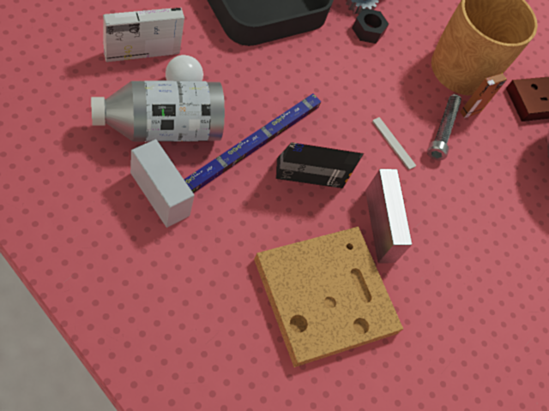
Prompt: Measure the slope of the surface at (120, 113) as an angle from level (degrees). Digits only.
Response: 52

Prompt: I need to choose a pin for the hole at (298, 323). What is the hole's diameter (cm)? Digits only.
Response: 1.9

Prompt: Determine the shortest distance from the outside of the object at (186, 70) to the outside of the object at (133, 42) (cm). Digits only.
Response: 2.5

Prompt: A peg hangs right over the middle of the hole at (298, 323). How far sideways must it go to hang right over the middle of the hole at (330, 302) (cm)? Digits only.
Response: 4.1

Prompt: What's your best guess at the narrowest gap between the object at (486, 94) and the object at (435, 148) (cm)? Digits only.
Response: 0.5

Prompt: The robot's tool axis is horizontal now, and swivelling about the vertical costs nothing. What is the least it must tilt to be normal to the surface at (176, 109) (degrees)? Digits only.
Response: 59

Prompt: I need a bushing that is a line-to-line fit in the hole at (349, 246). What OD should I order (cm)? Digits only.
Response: 0.8

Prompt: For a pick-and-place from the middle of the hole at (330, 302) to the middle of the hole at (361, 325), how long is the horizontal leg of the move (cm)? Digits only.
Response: 3.9

